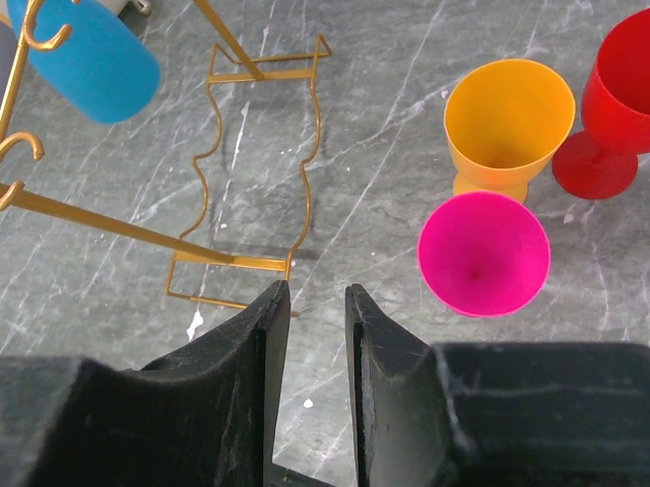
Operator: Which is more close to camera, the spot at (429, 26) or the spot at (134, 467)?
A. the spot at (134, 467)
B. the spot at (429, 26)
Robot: A.
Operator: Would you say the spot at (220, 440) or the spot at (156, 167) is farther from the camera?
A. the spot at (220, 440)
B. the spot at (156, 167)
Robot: B.
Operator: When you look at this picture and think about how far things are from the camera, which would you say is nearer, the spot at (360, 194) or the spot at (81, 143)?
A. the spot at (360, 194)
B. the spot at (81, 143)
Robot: A.
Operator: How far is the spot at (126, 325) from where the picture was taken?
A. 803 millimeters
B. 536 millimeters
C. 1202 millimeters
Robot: B.
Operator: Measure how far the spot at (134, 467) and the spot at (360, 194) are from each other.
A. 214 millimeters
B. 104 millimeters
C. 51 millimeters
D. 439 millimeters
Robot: D.
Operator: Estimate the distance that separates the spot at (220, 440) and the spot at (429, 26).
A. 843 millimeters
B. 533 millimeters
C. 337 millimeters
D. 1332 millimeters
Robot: B.
